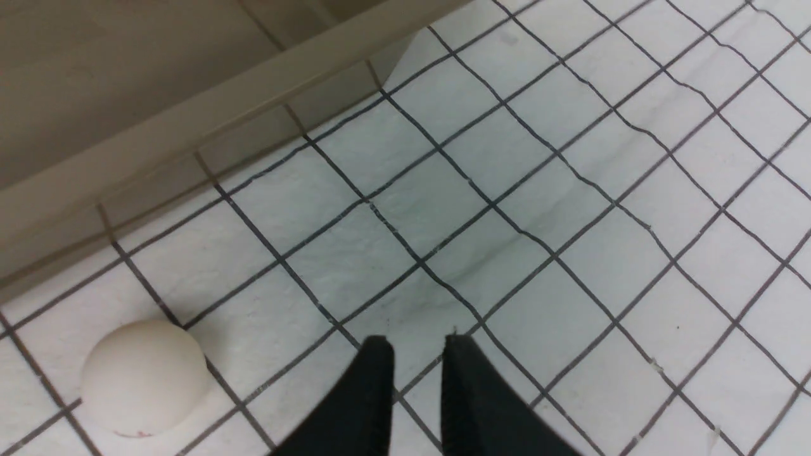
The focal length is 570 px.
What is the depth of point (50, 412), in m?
0.212
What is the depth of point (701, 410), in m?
0.253
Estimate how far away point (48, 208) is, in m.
0.150
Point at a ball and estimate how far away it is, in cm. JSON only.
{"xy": [144, 372], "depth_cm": 19.7}
